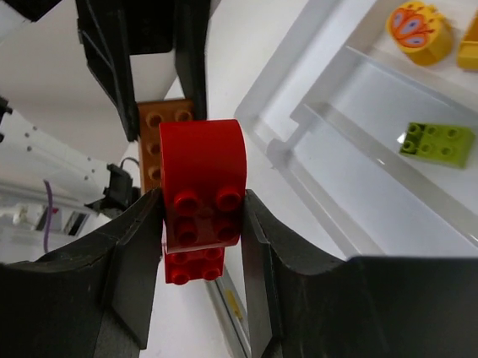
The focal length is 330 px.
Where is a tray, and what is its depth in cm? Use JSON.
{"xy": [328, 109], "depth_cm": 40.6}
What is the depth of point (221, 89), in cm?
62.9
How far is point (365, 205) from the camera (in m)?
0.333
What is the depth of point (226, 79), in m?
0.626
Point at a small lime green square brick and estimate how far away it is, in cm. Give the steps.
Location: (442, 144)
Opposite edges: (433, 162), (441, 125)
Size in the image = sqrt((441 - 433)^2 + (162 - 125)^2) = 38 px
Physical size: about 3.3 cm
Depth = focal length * physical size / size in the image = 330 * 3.3 / 38 = 28.7 cm
